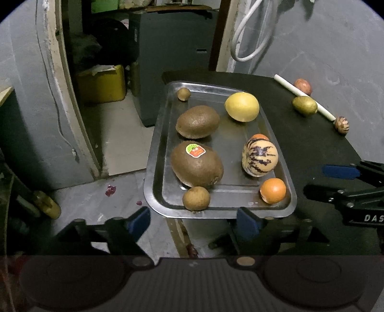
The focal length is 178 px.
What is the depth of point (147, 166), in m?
0.217
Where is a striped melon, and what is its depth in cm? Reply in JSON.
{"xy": [260, 158], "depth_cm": 21.7}
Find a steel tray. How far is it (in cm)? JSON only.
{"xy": [156, 153], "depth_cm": 23.0}
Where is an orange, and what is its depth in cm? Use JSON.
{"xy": [273, 190], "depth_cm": 20.7}
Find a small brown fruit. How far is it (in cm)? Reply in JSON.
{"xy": [196, 198], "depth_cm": 18.2}
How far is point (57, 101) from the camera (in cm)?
54.1
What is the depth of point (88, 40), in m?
0.947
